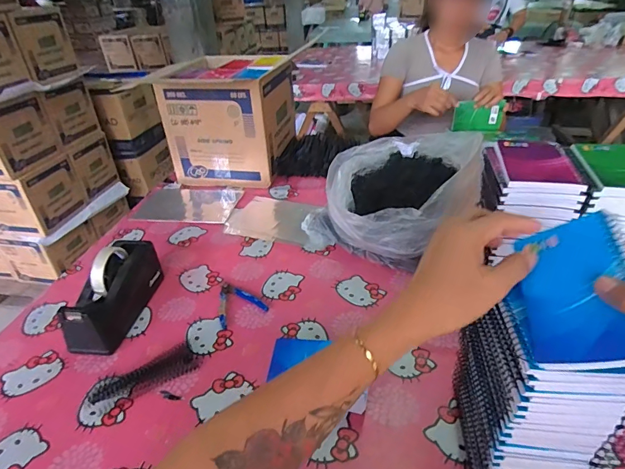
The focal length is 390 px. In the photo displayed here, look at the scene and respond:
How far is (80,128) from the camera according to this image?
2235 millimetres

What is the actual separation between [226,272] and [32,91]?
69.79 inches

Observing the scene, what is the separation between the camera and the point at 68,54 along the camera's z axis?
7.221ft

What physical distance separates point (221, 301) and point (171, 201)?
0.589 meters

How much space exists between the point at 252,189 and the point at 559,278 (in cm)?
88.3

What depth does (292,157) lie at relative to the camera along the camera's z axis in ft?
3.855

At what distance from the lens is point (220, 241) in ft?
3.011

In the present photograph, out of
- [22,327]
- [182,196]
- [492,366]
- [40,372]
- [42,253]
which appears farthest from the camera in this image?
[42,253]

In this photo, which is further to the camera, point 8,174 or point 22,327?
point 8,174

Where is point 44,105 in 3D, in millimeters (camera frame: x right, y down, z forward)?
(-1367, -657, 2008)

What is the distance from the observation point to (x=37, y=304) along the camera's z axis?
76.0 cm

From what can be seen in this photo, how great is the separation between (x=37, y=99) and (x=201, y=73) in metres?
1.367

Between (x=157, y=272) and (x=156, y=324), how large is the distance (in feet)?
0.356

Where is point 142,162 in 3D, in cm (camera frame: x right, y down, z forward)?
(-114.2, -48.4, 263.4)

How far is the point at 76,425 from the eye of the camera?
541 mm

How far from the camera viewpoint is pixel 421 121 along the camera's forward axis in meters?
1.240

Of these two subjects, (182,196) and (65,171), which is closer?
(182,196)

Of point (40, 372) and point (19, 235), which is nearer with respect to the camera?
point (40, 372)

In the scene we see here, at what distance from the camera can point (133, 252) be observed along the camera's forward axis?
2.396 ft

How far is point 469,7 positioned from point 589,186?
126.7cm

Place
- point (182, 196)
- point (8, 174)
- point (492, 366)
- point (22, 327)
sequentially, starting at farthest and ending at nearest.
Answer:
point (8, 174) > point (182, 196) > point (22, 327) > point (492, 366)

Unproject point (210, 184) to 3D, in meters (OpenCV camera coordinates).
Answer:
(-0.303, -0.148, 1.163)

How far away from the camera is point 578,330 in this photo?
312 millimetres
